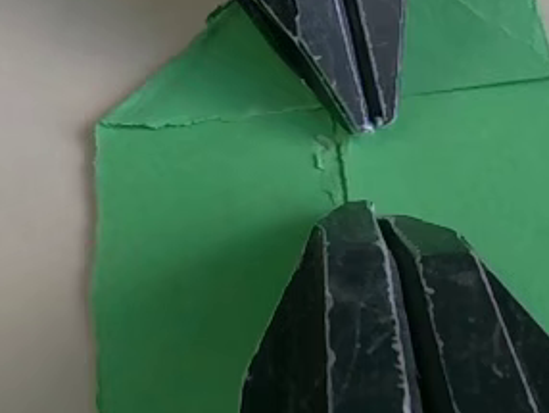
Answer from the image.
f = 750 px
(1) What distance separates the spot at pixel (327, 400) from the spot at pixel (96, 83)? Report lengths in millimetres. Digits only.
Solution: 72
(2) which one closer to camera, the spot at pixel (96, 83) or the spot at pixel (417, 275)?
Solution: spot at pixel (417, 275)
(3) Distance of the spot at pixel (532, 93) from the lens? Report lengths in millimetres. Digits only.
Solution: 109
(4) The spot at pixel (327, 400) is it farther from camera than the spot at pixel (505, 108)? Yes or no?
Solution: no
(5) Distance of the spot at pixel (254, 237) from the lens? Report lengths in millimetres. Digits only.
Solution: 107
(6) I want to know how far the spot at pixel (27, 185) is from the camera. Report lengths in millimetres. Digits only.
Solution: 113
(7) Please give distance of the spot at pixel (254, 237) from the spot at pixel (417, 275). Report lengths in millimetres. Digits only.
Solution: 34
